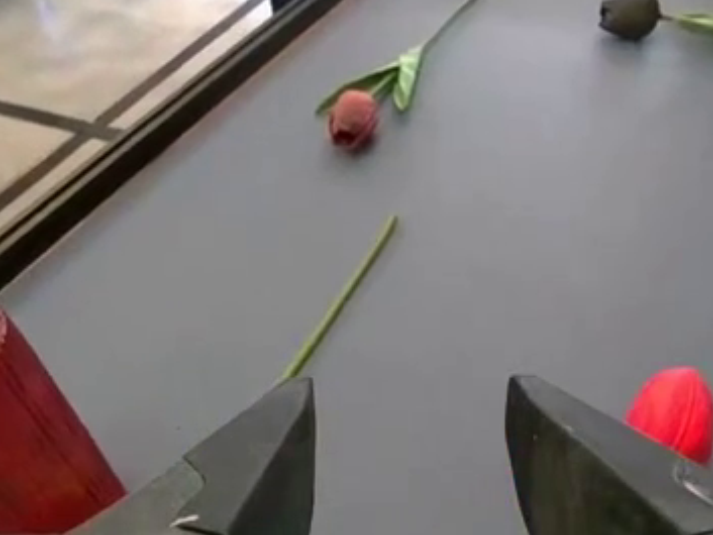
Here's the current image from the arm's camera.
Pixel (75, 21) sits 110.0 inches from the camera.
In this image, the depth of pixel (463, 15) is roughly 23.3 inches.
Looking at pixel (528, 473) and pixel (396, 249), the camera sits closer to pixel (528, 473).
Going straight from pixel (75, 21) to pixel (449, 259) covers 114.9 inches.
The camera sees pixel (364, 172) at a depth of 17.1 inches.
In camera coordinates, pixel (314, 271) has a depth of 14.6 inches.
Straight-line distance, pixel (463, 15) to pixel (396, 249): 12.3 inches.
